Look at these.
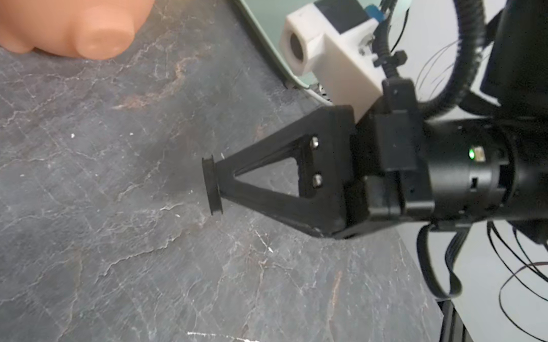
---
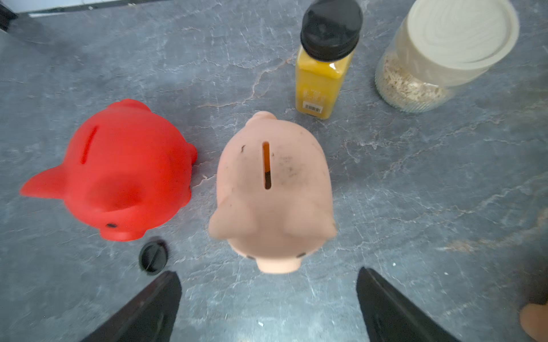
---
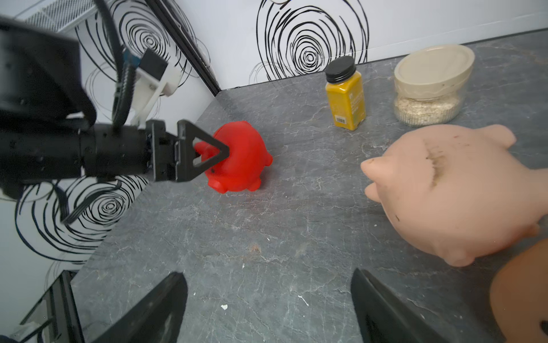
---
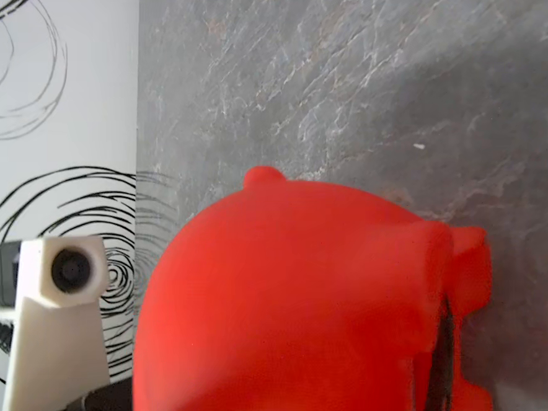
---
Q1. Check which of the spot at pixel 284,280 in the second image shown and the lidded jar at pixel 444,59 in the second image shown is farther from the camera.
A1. spot at pixel 284,280 in the second image shown

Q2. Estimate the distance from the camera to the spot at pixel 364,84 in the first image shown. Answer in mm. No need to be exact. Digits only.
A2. 225

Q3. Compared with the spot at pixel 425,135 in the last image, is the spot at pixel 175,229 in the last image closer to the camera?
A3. No

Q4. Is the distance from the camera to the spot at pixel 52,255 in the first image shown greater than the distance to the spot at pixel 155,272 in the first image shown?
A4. No

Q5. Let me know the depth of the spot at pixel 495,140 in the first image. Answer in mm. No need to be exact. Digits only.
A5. 215

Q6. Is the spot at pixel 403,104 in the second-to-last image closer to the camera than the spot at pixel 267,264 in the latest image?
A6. No

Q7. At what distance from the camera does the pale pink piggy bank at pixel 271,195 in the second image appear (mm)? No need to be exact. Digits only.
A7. 124

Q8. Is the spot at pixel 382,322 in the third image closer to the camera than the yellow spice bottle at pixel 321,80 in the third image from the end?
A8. Yes

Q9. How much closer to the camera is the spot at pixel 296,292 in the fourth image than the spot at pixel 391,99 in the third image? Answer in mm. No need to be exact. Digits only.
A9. 248

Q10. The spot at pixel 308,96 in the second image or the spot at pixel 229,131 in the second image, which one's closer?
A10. spot at pixel 308,96 in the second image

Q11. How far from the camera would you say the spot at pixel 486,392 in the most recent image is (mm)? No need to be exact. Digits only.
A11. 128

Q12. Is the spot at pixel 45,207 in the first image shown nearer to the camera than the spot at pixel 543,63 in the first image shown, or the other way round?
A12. spot at pixel 45,207 in the first image shown

